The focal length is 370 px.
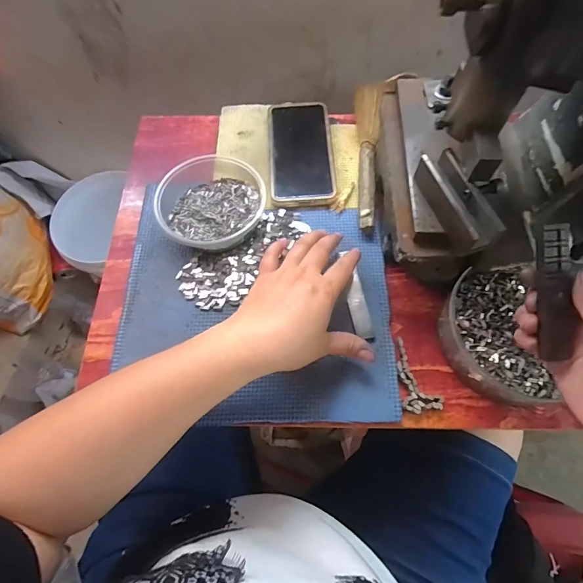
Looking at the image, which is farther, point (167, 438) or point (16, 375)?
point (16, 375)

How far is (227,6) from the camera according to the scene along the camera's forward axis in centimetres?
54.1

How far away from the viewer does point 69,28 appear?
652mm

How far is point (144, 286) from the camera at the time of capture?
1.301 ft

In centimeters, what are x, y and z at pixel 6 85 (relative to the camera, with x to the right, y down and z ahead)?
(-61.2, -44.1, 78.5)

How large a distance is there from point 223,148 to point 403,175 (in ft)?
0.788

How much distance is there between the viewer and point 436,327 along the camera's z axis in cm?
37.3

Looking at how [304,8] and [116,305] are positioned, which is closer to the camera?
[116,305]

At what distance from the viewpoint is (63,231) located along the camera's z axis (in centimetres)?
97.6

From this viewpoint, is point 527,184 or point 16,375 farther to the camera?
point 16,375

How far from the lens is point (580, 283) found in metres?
0.251

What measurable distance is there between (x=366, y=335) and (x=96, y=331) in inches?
11.01

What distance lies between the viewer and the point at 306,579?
0.236 m

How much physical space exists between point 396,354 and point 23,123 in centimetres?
102.5

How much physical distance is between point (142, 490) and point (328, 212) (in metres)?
0.404

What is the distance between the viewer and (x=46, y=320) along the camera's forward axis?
96.2cm

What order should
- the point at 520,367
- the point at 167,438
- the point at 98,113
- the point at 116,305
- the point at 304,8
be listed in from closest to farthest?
the point at 167,438 → the point at 520,367 → the point at 116,305 → the point at 304,8 → the point at 98,113

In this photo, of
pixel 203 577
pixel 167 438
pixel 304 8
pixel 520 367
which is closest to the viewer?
pixel 203 577

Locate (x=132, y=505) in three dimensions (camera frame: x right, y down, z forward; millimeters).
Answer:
(-192, 260, 443)

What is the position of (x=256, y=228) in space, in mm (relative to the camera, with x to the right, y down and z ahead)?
(-39, -69, 402)

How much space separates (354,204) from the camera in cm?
43.3

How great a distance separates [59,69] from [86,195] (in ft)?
0.994

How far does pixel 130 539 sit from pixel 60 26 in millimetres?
830
